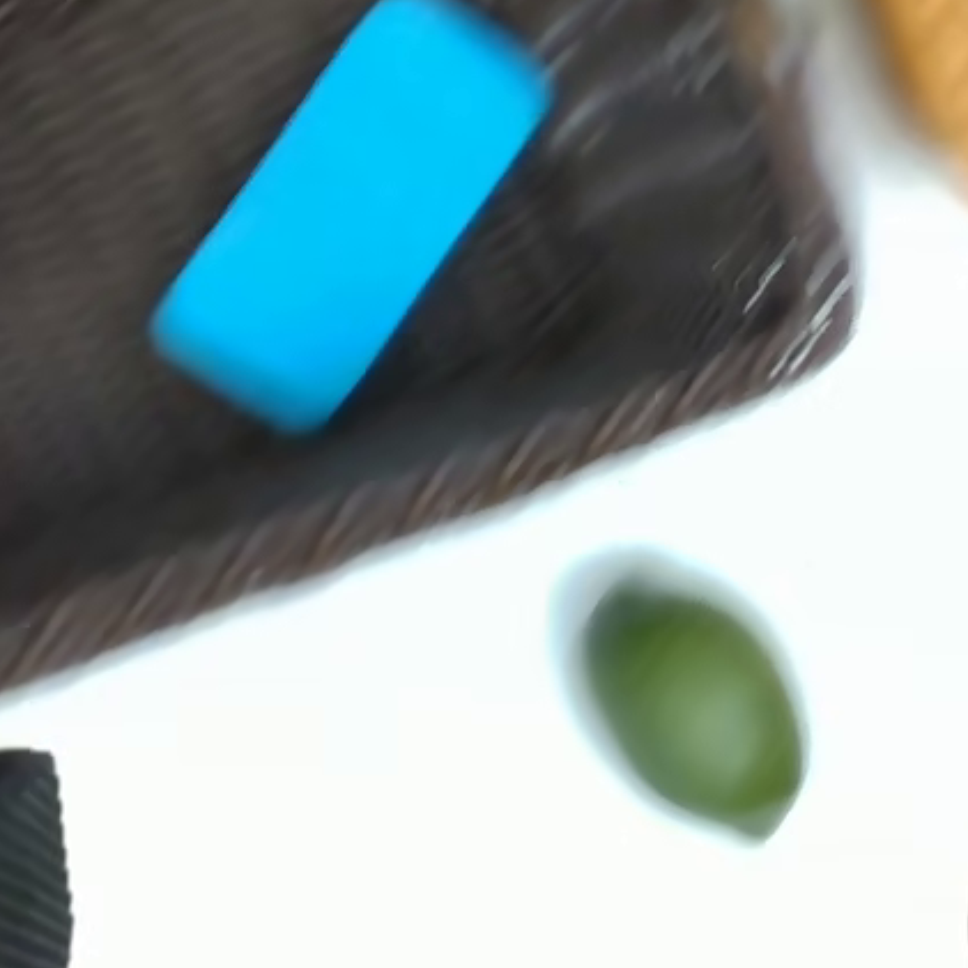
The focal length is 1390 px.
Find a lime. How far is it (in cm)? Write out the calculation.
Position in the image: (695, 707)
Edges: (598, 602), (795, 799)
Size in pixels = √((795 - 598)² + (799 - 602)²) = 279 px
True size ≈ 7.3 cm
Distance from the camera = focal length · true size / size in pixels = 1390 · 7.3 / 279 = 36.4 cm
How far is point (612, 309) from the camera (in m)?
0.362
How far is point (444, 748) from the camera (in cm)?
38.8
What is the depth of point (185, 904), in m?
0.376
